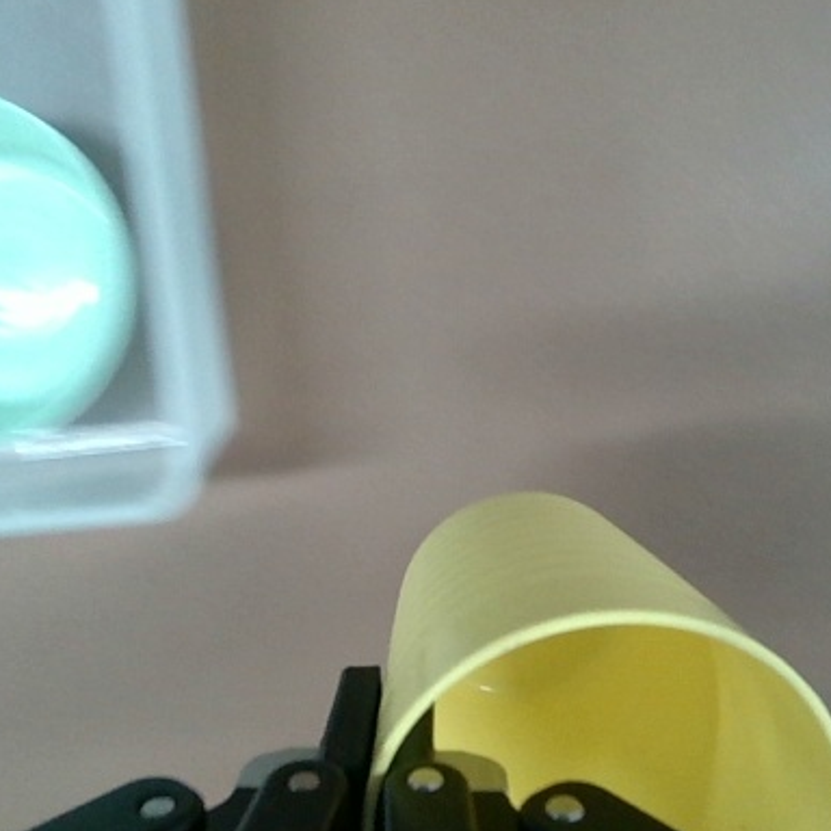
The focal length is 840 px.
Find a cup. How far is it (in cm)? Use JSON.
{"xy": [568, 661], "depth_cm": 21.9}
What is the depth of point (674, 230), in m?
0.326
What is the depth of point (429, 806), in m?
0.112
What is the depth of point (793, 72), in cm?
31.9
